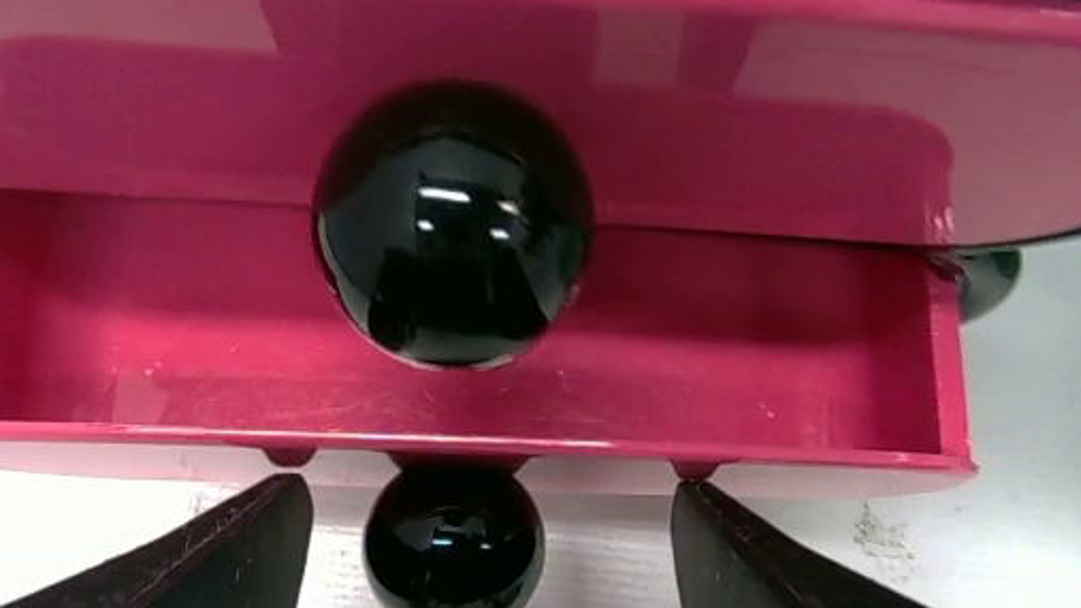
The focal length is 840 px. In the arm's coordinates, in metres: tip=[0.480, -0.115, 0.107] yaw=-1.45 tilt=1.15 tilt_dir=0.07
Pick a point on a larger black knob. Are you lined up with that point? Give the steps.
Larger black knob: pixel (455, 250)
Where the gripper would land if lowered straight down: (490, 496)
Error right in the image ≈ -0.009 m
Error up in the image ≈ 0.012 m
Image right, in the arm's axes = (cos(yaw), sin(yaw)) = (cos(-1.45), sin(-1.45)) = (0.121, -0.993)
Image up, in the arm's axes = (-sin(yaw), cos(yaw)) = (0.993, 0.121)
Move = error right * image right + error up * image up = -0.009 * (0.121, -0.993) + 0.012 * (0.993, 0.121) = (0.011, 0.010) m
New position = tip + move = (0.480, -0.115) + (0.011, 0.010) = (0.491, -0.105) m
Length of the move = sqrt(0.011^2 + 0.010^2) = 0.015 m
Lined up (within 0.02 m)? 0.015 < 0.02, so yes
